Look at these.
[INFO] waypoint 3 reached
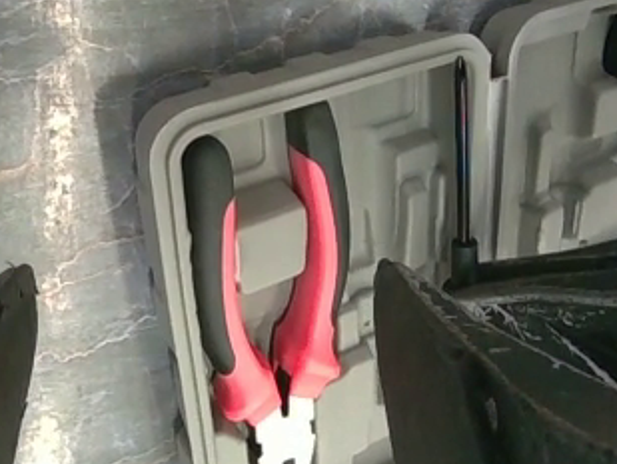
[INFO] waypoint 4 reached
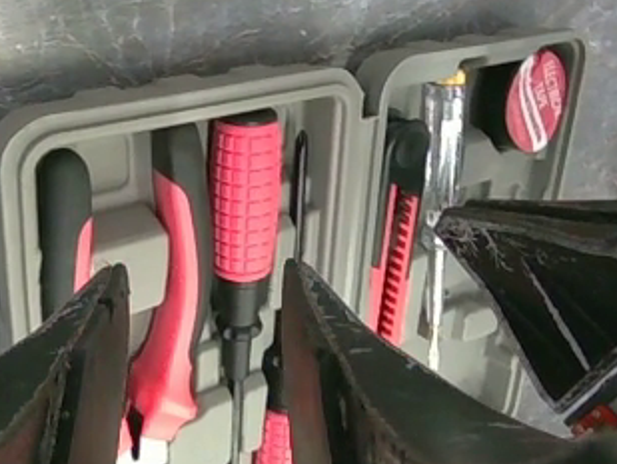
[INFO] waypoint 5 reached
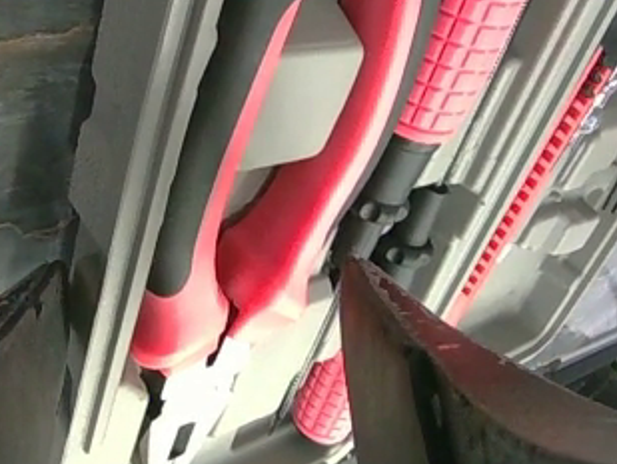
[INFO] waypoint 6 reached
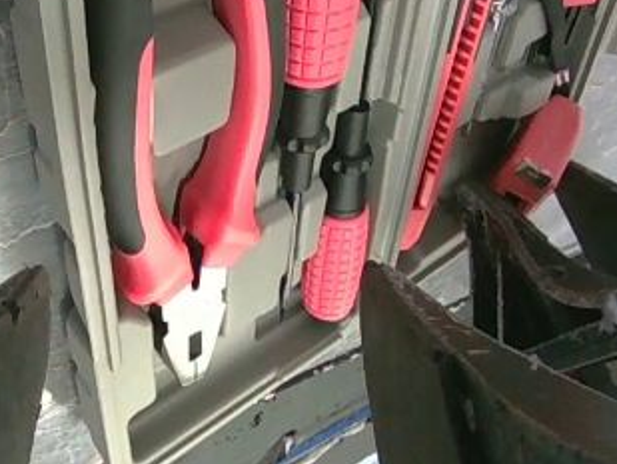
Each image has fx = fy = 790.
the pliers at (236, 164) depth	0.203 m
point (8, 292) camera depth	0.123 m
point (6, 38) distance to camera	0.161 m
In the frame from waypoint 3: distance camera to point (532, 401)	0.087 m
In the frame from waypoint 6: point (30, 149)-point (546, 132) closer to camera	point (30, 149)
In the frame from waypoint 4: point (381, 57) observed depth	0.266 m
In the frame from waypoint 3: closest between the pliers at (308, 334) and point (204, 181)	point (204, 181)
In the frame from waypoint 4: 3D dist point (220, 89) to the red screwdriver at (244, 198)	0.036 m
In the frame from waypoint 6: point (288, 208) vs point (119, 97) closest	point (119, 97)
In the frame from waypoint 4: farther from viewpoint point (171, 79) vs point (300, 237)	point (300, 237)
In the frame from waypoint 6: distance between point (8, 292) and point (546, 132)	0.260 m
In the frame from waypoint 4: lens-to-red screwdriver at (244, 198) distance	0.237 m
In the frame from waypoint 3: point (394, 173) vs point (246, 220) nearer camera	point (246, 220)
